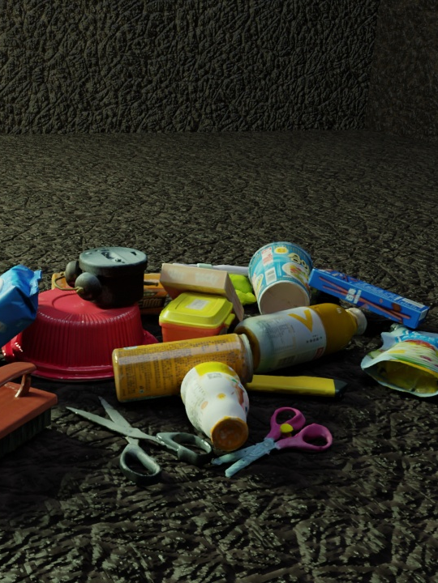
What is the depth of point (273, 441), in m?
0.70
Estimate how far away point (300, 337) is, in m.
0.88
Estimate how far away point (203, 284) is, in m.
0.95
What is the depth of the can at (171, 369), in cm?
80.0
